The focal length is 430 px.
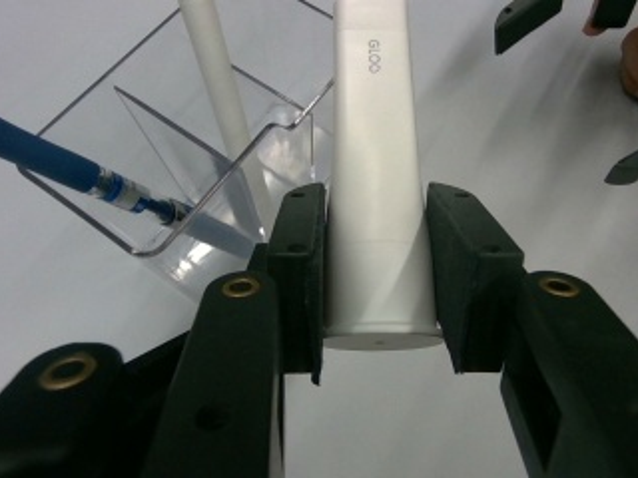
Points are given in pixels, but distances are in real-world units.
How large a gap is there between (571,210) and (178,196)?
22.9cm

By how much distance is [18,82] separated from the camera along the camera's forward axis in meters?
0.28

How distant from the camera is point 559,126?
27.1cm

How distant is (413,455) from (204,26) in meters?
0.21

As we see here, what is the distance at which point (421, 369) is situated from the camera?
221 millimetres

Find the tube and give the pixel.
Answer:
(375,170)

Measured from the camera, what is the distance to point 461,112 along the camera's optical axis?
27.6cm

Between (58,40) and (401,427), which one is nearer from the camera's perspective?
(401,427)

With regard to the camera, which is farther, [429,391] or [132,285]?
[132,285]

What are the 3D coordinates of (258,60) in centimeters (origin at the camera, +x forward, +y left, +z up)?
(28.4, 3.9, 11.6)

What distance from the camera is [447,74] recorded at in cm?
28.6

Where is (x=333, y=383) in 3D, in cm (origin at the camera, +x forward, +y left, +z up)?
(21.9, -0.8, -7.3)

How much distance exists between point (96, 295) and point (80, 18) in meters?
0.20

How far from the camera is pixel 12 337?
22.8 cm

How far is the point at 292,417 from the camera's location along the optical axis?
21.3 centimetres

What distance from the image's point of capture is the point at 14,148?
0.450 ft

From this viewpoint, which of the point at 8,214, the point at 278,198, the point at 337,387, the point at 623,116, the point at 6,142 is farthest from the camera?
the point at 623,116

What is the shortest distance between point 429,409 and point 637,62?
0.24m
